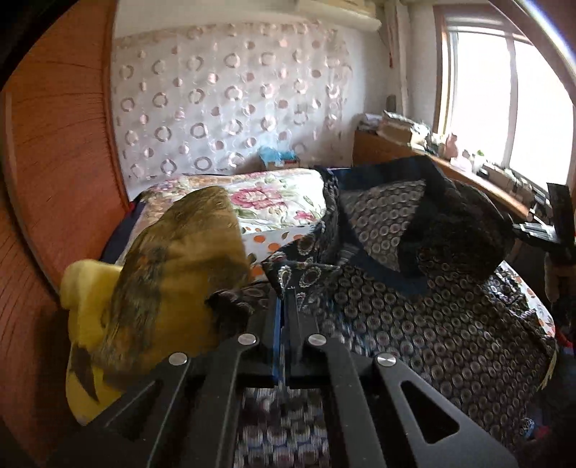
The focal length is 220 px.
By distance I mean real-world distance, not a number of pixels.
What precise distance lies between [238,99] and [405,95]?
5.412ft

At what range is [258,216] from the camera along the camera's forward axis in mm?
929

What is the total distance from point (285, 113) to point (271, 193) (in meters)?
1.150

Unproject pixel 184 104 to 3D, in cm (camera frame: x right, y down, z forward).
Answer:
(-83.2, -117.3, 149.4)

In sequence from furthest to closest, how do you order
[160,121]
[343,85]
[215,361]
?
1. [343,85]
2. [160,121]
3. [215,361]

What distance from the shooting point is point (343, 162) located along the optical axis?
2.231m

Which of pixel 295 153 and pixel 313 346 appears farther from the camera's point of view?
pixel 295 153

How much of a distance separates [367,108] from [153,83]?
2.107m

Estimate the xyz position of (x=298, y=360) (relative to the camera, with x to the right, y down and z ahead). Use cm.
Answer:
(0.6, 4.1, 7.0)

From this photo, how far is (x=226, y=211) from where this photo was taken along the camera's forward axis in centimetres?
32.5

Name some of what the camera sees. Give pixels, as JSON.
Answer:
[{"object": "navy patterned garment", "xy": [413, 316]}]

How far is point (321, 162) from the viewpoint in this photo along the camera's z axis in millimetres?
2167

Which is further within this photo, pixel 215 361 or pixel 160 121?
pixel 160 121

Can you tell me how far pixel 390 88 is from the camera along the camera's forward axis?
5.784ft

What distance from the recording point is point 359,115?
77.56 inches

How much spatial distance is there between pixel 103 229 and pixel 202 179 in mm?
685

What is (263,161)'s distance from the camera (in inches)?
73.35

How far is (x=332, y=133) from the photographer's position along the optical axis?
6.635 feet
